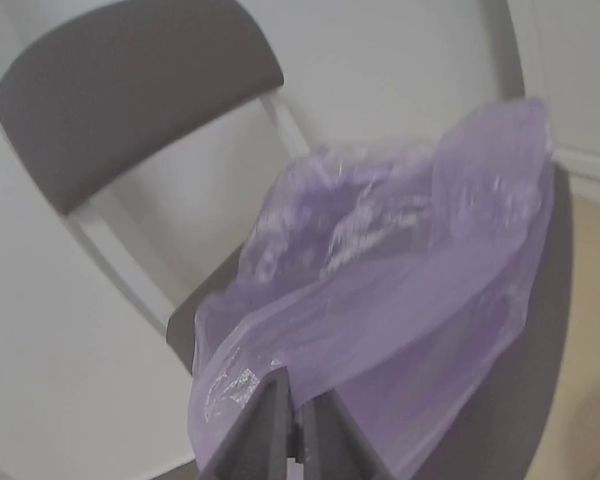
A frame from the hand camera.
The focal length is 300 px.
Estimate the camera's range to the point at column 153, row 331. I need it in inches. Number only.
15.7
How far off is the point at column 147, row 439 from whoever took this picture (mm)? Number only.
464
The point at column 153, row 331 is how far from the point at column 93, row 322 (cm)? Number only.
8.7
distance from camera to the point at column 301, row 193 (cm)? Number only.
26.9
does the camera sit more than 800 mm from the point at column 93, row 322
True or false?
False
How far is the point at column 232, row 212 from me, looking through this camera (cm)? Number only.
67.3
